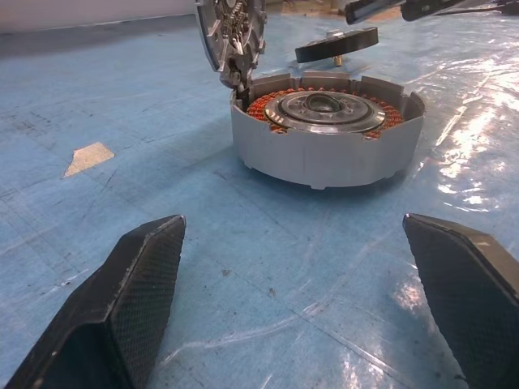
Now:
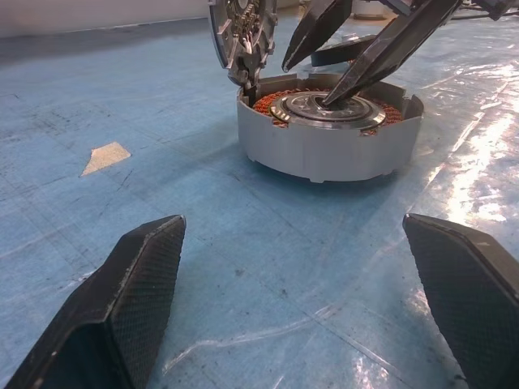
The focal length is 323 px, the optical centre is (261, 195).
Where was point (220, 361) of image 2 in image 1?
[208, 363]
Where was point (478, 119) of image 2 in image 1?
[461, 113]
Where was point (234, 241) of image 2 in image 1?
[221, 240]
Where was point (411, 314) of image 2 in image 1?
[397, 308]
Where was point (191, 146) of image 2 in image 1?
[176, 145]
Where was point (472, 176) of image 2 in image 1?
[455, 169]
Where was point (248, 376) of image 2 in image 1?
[236, 376]
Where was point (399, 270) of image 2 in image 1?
[385, 265]
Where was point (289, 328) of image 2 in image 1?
[276, 327]
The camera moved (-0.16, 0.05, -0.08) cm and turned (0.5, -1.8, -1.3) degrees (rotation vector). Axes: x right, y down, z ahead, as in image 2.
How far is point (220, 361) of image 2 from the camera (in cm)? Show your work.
Match in image 1: (208, 363)
Lens distortion: small
Corrected for the turn = (208, 363) rotated by (-0.5, 1.8, 1.3) degrees = (214, 365)
Disparity in x = 214 − 220 = -6 px, too small to triangulate
Depth by eye ≈ 9.3 cm
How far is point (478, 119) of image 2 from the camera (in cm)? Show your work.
Match in image 1: (461, 113)
Lens distortion: small
Corrected for the turn = (461, 113) rotated by (-0.5, 1.8, 1.3) degrees = (477, 119)
Disparity in x = 477 − 478 = -1 px, too small to triangulate
Depth by eye ≈ 24.2 cm
